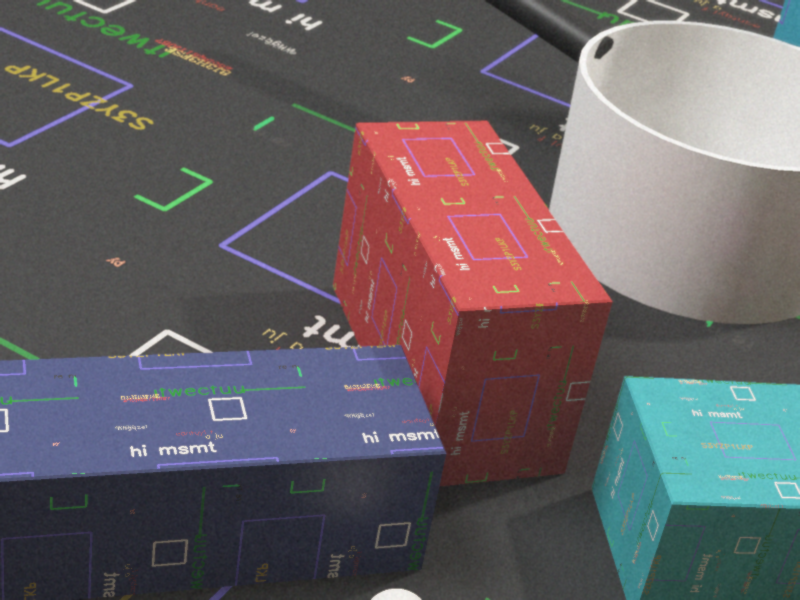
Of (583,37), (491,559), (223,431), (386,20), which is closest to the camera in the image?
(223,431)

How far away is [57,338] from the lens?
2.200 ft

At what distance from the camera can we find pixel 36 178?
0.781 metres

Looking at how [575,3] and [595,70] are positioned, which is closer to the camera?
[595,70]

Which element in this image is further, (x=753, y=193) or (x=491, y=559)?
(x=753, y=193)

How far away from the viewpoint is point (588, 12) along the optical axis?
108.2 cm

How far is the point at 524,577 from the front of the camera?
0.587m

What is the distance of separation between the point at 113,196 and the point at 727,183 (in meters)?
0.321

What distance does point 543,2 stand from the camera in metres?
0.821

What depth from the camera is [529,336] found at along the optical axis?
0.588 meters

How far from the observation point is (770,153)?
867mm

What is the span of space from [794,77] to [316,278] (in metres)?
0.312

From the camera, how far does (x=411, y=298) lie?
622 millimetres

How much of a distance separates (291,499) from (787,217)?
1.050ft

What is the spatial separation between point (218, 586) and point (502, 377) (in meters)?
0.142

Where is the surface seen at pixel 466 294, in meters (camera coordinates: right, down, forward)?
(0.026, -0.002, 0.578)

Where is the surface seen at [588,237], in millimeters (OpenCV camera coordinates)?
(101, -33, 775)
